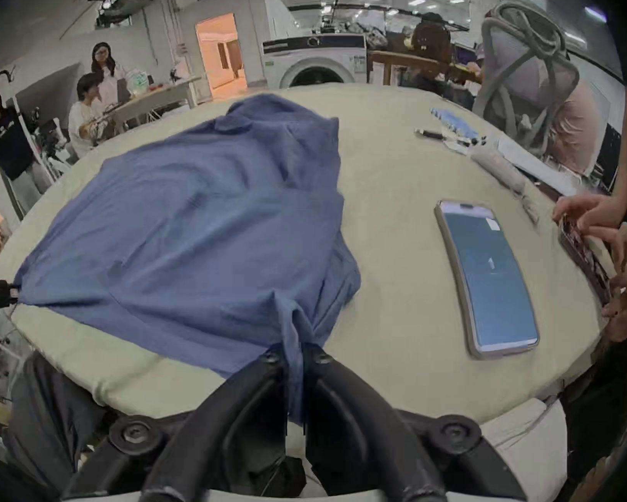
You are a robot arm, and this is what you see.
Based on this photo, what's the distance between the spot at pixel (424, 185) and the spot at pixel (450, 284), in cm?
Around 13.0 centimetres.
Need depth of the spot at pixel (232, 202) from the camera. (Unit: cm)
I'd estimate 20.3 centimetres.
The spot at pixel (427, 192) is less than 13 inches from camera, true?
yes
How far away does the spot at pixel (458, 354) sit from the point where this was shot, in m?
0.117 metres, roughly.
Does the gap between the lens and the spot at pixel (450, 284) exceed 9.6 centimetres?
yes
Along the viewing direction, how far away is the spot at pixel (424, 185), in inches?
It's 9.0 inches away.
